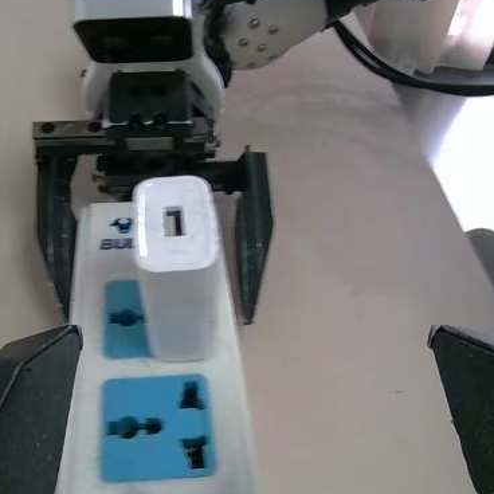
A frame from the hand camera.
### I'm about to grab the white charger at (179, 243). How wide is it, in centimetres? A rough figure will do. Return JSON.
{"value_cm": 2}

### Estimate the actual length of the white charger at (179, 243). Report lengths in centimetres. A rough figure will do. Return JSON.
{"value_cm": 6}

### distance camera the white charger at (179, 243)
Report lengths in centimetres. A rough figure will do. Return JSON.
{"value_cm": 15}

